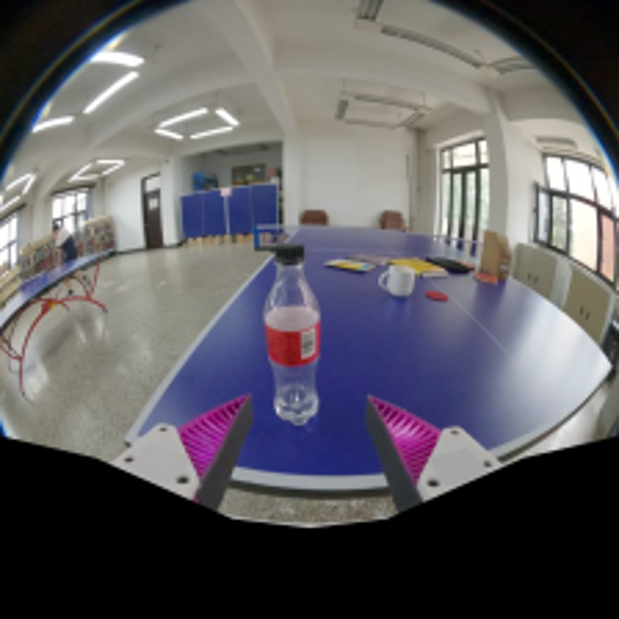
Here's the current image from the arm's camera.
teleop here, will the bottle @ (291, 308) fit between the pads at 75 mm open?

Yes.

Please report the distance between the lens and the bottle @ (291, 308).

246 mm.

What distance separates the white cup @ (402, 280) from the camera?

733 mm.

